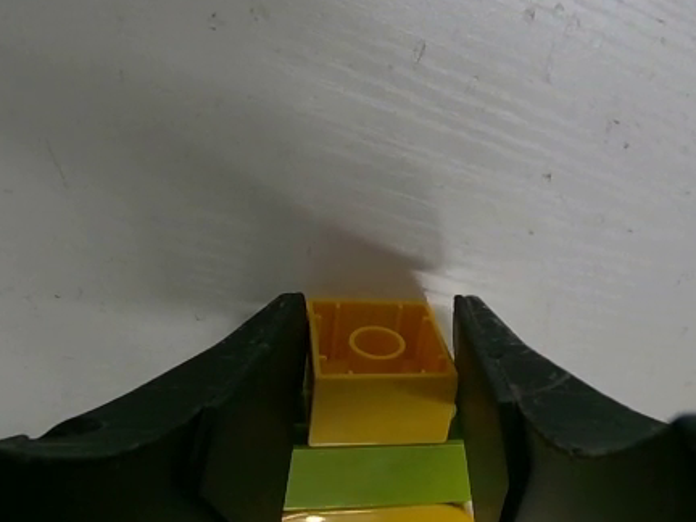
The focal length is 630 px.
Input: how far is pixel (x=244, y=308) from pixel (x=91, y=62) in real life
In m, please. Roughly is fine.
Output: About 0.06 m.
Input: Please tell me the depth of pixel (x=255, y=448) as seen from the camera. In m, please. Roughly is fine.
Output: About 0.10 m from the camera.
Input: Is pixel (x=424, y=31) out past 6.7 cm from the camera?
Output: yes
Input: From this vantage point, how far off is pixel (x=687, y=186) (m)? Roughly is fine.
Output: The camera is 0.16 m from pixel (x=687, y=186).
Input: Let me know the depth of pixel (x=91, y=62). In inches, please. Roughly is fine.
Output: Estimated at 5 in.
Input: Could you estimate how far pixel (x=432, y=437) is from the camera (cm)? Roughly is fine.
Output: Roughly 14 cm from the viewpoint.
